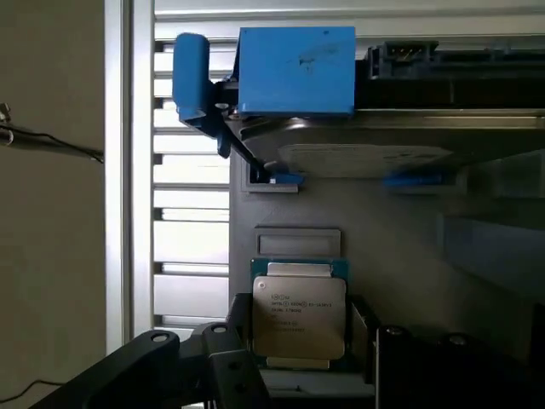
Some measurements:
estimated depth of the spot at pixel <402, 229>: 221 mm
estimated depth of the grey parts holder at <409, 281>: 223 mm
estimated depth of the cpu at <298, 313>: 140 mm
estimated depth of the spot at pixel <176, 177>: 238 mm
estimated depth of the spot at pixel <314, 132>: 87 mm
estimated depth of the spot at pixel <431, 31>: 221 mm
